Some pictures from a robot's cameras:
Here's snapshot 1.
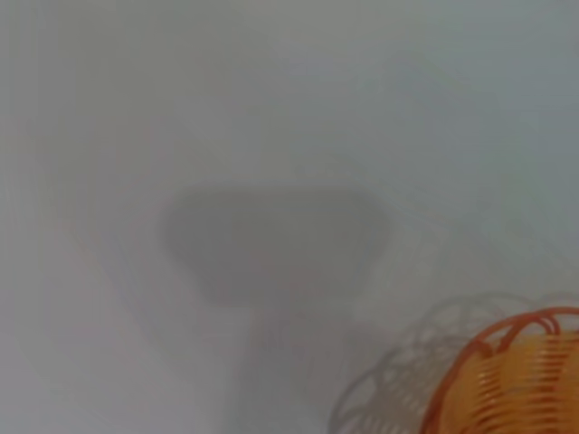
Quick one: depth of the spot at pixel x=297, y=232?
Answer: Approximately 256 mm
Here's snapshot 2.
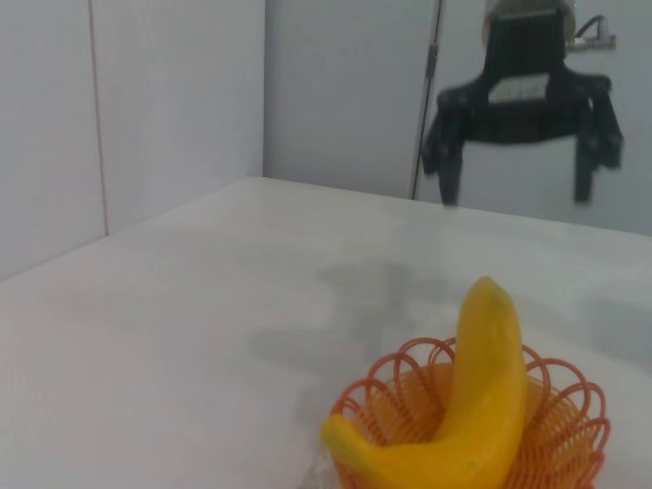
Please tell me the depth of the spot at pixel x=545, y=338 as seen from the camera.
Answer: Approximately 492 mm
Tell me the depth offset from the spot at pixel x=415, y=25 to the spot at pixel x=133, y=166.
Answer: Approximately -162 mm
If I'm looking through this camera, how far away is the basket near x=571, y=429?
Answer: Approximately 330 mm
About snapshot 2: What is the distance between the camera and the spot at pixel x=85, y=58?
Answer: Approximately 579 mm
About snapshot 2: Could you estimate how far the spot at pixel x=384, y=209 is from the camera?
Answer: Approximately 815 mm
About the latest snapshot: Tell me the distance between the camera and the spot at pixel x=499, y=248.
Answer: Approximately 692 mm
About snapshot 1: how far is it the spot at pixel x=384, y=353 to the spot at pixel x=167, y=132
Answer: Approximately 145 mm
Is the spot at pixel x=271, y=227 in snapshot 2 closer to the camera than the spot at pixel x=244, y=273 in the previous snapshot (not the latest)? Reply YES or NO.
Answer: NO
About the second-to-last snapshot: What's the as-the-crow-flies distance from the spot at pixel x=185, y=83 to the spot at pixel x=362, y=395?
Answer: Approximately 176 mm
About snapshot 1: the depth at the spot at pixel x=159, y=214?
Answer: Approximately 249 mm
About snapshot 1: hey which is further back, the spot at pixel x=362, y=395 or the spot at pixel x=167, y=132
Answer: The spot at pixel x=167, y=132
